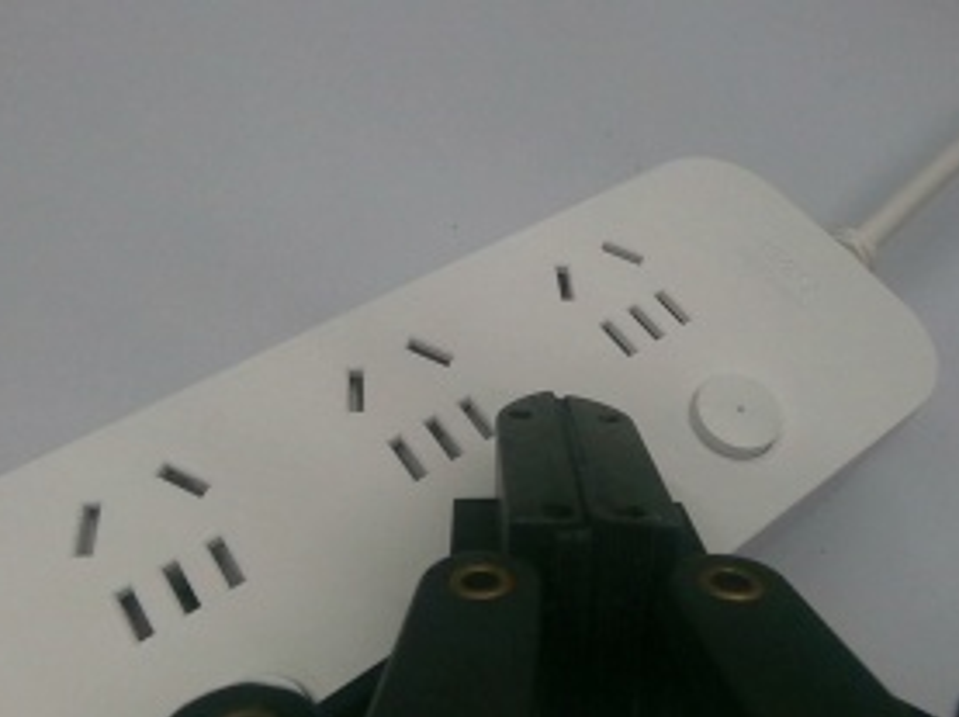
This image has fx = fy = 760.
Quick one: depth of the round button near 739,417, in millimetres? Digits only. 119
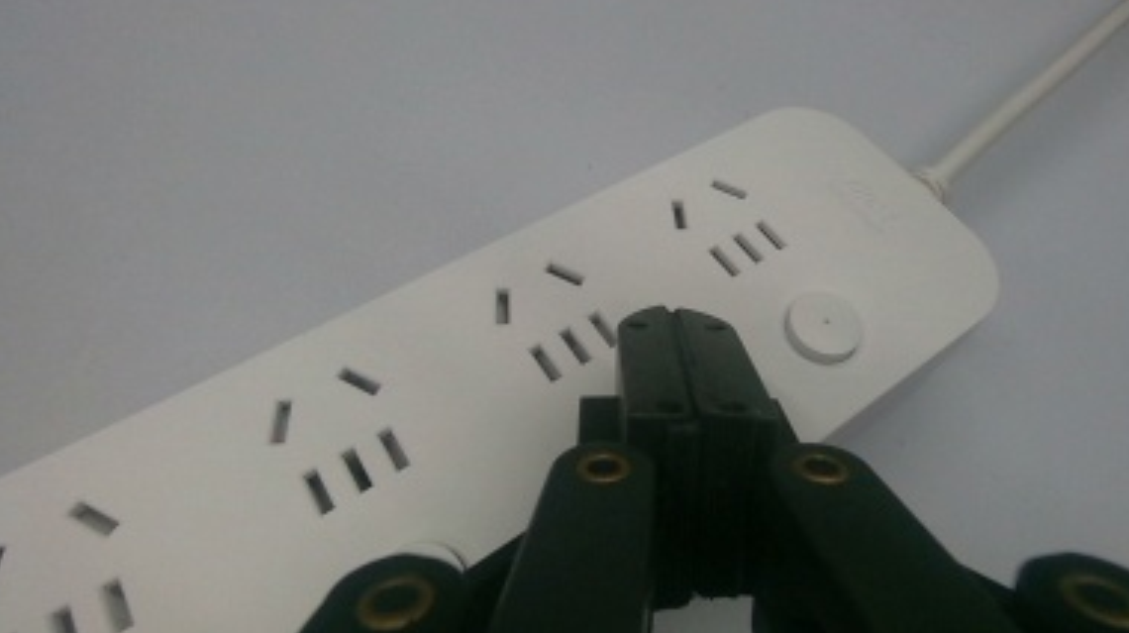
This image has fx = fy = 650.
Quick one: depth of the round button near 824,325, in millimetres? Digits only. 121
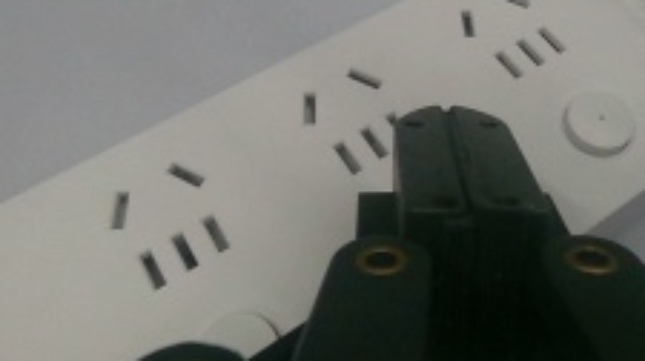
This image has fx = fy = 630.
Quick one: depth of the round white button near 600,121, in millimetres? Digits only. 129
